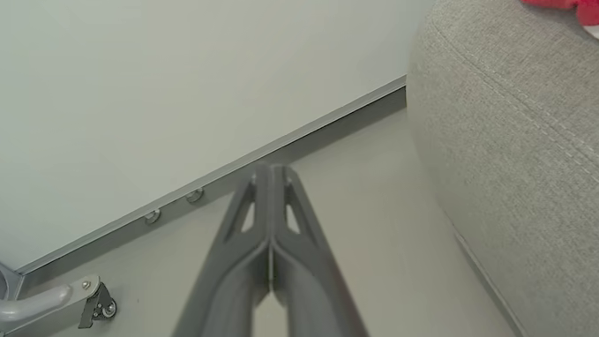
As for point (107, 182) and point (197, 48), the farther away is point (107, 182).
The camera sees point (63, 66) at a depth of 590 mm.
Between point (17, 102) and point (203, 189), the object deeper in the scene is point (203, 189).
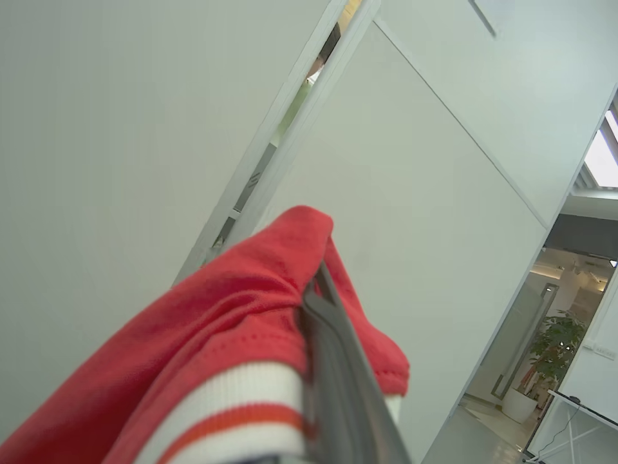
As for point (447, 56) and point (543, 178), the farther away is point (543, 178).
The camera sees point (42, 204) at a depth of 454 mm.
Between point (444, 286) and point (341, 68), the object deeper in the scene is point (444, 286).
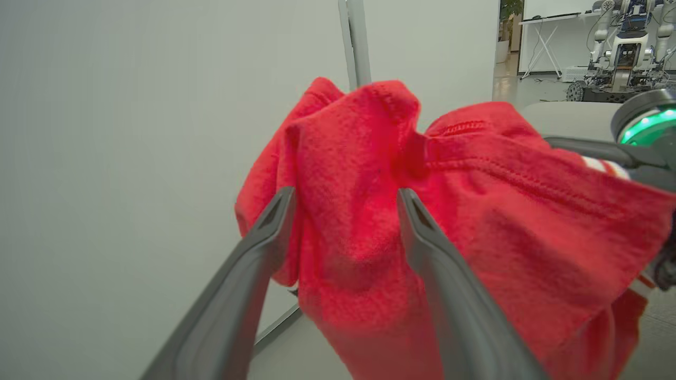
As for point (175, 29) and point (540, 35), the farther away is point (540, 35).
The camera sees point (541, 111) at a depth of 961 mm.
Between point (114, 72) and point (224, 245), the object deeper in the scene is point (224, 245).
